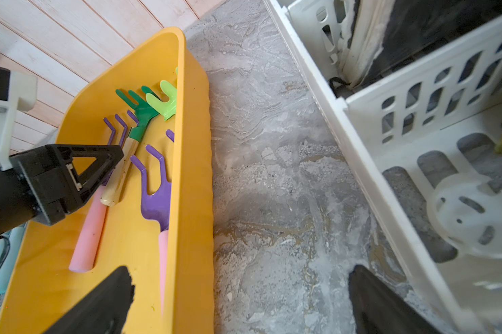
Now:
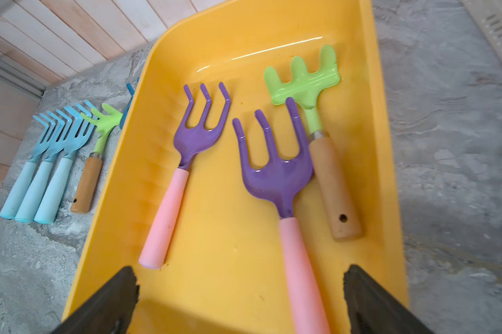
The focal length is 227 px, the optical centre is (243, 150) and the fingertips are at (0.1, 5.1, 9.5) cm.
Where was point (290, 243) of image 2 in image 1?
[163, 249]
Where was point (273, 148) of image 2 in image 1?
[164, 175]
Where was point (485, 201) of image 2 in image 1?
[290, 181]
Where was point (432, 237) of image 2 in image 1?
[260, 220]
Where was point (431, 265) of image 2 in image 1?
[259, 243]
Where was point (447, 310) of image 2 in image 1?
[268, 276]
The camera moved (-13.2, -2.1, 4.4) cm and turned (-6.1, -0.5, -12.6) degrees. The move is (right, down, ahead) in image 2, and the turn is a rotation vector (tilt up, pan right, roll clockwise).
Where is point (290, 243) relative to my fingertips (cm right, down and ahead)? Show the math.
In image 1: (163, 249)
Lens distortion: small
Without the rotation = (163, 249) rotated by (6.1, 0.5, 12.6) degrees = (152, 203)
Parallax in x = 152 - 290 = -138 px
Pixels from centre = 152 - 243 = -91 px
Depth = (focal length * move right - pixels from centre * move ahead) / parallax = (227 * (-13.2) - (-91) * 4.4) / (-138) = (-2996.4 - (-400.4)) / (-138) = -2596 / (-138) = 18.8 cm
Right of the camera ~ 3.9 cm
Down from the camera ~ 7.2 cm
From the fingertips = (right, down, depth) - fingertips = (3.9, 7.2, 18.8) - (0.1, 5.1, 9.5) = (3.8, 2.1, 9.3) cm
Between the fingers? no
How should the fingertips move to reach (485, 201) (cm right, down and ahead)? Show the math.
In image 1: (290, 181)
Lens distortion: small
Without the rotation = (290, 181) rotated by (6.1, 0.5, 12.6) degrees = (286, 166)
Parallax in x = 286 - 485 = -199 px
Pixels from centre = 286 - 243 = 43 px
Depth = (focal length * move right - pixels from centre * move ahead) / parallax = (227 * (-13.2) - 43 * 4.4) / (-199) = (-2996.4 - 189.2) / (-199) = -3185.6 / (-199) = 16.0 cm
Right of the camera ~ 17.1 cm
Down from the camera ~ 3.3 cm
From the fingertips = (right, down, depth) - fingertips = (17.1, 3.3, 16.0) - (0.1, 5.1, 9.5) = (17.0, -1.8, 6.5) cm
Between the fingers? no
